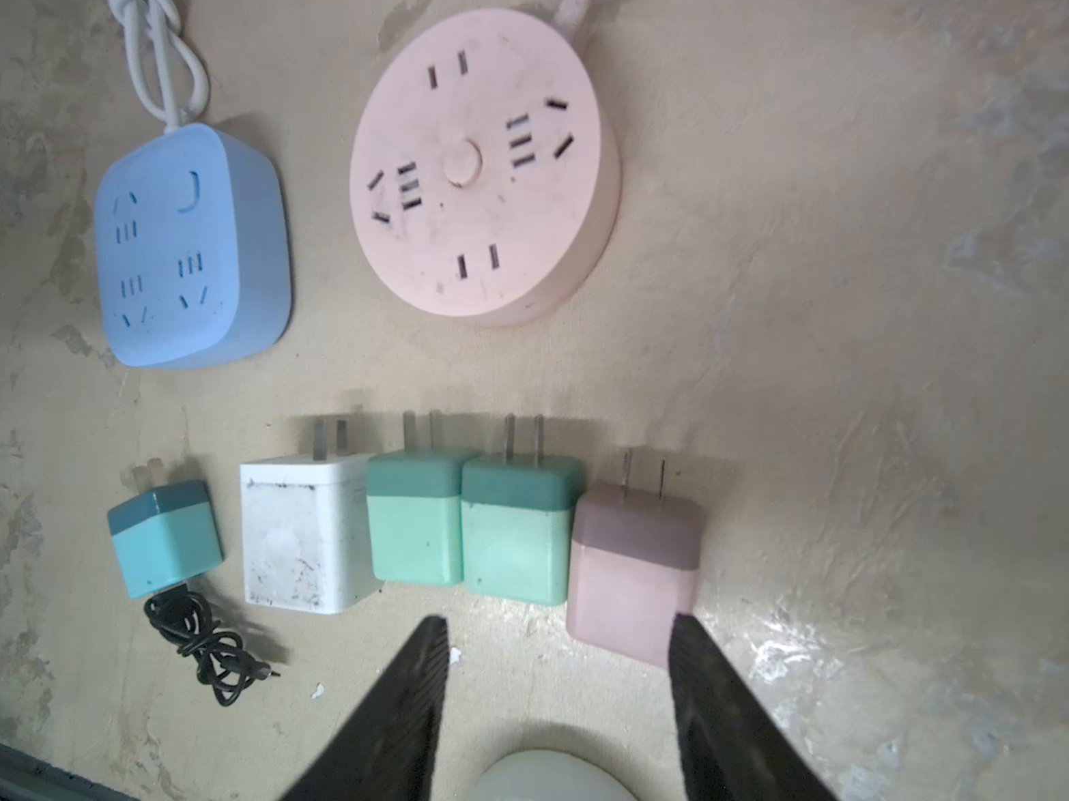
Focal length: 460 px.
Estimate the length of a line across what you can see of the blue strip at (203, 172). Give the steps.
Physical span ≈ 8.8 cm
Edges: (103, 178), (275, 168)
Span in pixels = √((275 − 103)² + (178 − 168)²) = 172 px
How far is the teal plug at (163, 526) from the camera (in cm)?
21.1
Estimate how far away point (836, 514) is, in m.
0.15
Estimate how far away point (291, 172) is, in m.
0.23
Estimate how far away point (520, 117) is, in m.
0.15
